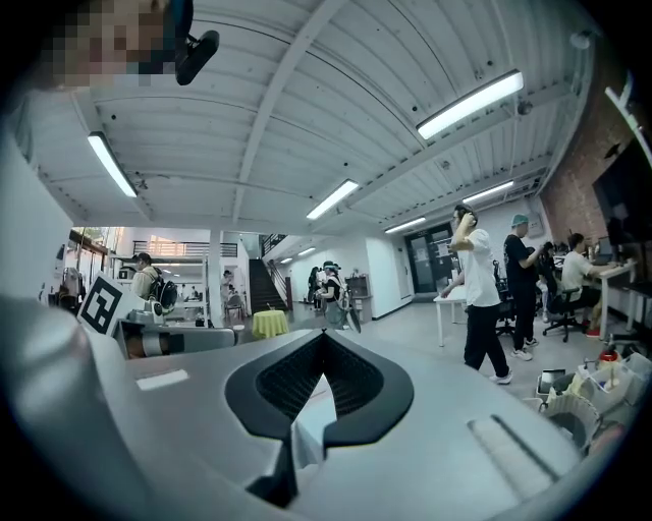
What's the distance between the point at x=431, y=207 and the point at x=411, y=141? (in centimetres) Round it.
about 238 cm
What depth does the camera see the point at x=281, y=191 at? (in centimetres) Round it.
about 240 cm
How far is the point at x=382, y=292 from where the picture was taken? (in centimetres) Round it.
about 421 cm
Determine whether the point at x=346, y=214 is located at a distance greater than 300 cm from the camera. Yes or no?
yes
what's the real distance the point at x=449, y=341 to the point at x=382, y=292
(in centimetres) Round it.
about 239 cm
